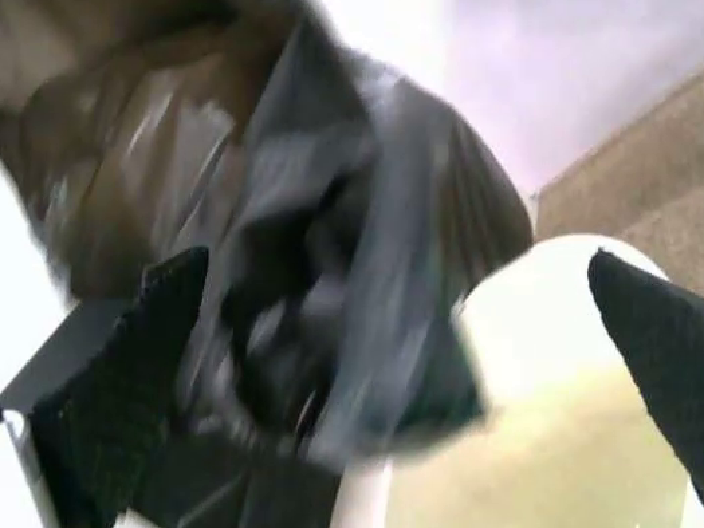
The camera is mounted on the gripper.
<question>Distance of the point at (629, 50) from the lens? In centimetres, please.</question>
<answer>roughly 63.6 cm</answer>
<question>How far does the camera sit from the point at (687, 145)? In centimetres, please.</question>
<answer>roughly 60.2 cm</answer>
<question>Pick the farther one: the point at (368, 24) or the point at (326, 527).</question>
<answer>the point at (368, 24)</answer>
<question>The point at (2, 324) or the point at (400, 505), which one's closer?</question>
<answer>the point at (400, 505)</answer>
